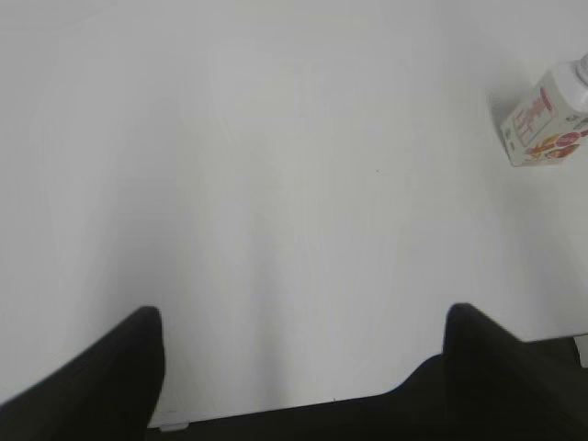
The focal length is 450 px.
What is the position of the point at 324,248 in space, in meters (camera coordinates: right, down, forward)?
(0.025, 0.037, 0.406)

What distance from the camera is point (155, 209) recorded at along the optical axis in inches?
16.47

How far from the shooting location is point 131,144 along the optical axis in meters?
0.441

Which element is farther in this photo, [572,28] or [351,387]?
[572,28]

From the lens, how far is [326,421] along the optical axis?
35.4cm

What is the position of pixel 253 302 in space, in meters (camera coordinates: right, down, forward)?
(-0.038, 0.082, 0.389)

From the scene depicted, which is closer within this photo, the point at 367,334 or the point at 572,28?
the point at 367,334

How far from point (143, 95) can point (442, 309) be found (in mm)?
356

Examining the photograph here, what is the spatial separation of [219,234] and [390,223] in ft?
0.512

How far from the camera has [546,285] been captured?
1.319 ft

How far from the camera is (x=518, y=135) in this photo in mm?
439

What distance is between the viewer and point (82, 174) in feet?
1.401

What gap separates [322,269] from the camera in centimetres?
40.3

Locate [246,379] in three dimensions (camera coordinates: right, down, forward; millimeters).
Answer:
(-40, 138, 363)

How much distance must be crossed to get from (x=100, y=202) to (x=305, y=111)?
216 mm

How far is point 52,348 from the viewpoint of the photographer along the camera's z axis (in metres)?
0.364

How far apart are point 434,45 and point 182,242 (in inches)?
13.66

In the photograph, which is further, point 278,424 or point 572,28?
point 572,28

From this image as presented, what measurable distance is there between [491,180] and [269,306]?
0.811 feet

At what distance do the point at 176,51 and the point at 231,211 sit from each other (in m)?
0.200

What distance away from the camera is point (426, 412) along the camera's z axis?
357mm
